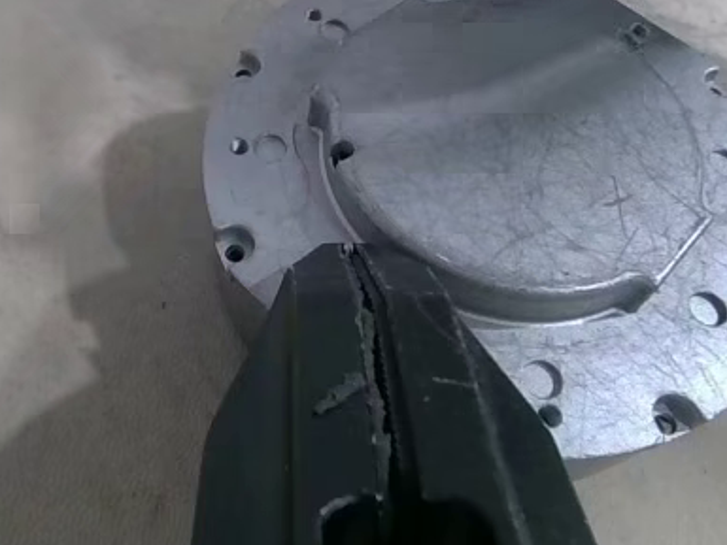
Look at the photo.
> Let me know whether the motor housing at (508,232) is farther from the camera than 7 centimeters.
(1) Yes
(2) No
1
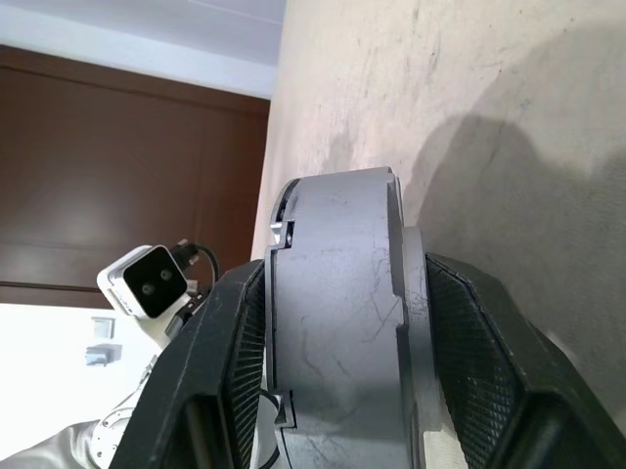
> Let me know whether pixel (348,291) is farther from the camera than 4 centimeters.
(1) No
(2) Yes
2
